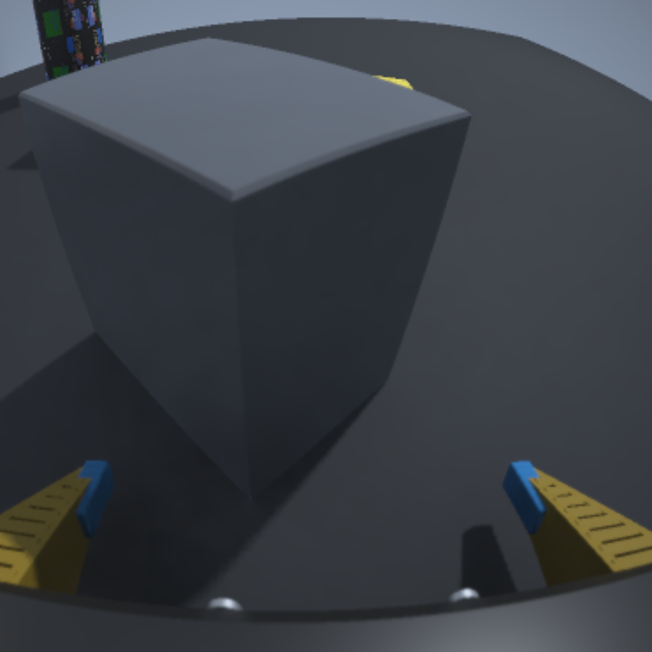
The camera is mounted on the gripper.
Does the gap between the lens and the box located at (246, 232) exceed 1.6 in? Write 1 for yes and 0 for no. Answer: 1
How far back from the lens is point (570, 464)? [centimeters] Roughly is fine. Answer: 13 cm
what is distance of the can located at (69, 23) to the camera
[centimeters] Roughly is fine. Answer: 32 cm
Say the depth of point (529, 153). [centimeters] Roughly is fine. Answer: 32 cm
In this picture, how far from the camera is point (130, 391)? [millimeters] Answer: 135 mm
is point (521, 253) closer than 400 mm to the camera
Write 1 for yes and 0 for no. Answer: 1
